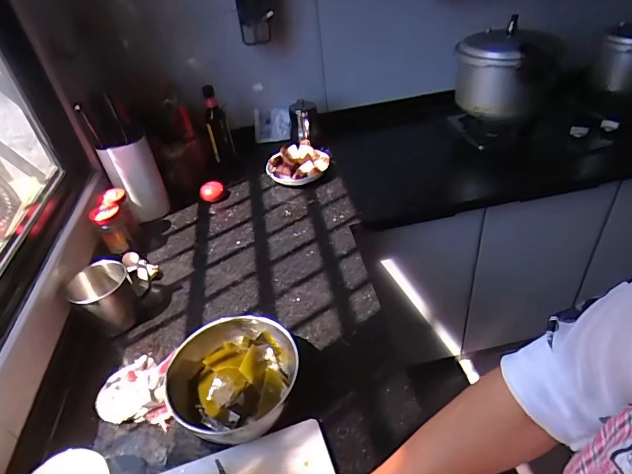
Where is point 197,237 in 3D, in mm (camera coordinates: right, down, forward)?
(-302, 1, 1075)

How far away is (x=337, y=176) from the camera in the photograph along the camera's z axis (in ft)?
4.060

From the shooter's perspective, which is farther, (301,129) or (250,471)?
(301,129)

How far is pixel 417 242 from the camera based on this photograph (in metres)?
1.173

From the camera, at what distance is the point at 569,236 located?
129.0 centimetres

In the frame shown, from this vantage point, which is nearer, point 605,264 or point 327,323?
point 327,323

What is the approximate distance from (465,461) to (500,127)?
1121 mm

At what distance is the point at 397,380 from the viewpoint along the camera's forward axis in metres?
0.697

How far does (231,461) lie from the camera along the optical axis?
1.973 ft

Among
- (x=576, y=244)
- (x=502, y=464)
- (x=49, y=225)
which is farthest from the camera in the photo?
(x=576, y=244)

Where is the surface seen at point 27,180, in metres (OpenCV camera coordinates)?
(-0.734, -0.145, 1.068)

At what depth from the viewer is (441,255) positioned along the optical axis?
1.238 meters

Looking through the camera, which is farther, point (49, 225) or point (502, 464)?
point (49, 225)

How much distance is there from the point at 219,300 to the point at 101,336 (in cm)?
23.8

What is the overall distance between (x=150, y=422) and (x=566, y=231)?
1.221 metres

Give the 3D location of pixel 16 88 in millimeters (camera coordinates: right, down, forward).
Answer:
(-643, -318, 902)

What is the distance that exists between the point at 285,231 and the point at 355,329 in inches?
14.38

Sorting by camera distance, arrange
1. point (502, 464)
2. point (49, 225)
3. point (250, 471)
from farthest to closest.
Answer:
point (49, 225) > point (250, 471) > point (502, 464)

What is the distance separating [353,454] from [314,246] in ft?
1.587

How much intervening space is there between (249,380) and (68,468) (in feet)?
0.867

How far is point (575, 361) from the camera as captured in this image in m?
0.314

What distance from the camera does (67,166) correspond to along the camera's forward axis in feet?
3.288

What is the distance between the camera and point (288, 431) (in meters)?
0.631
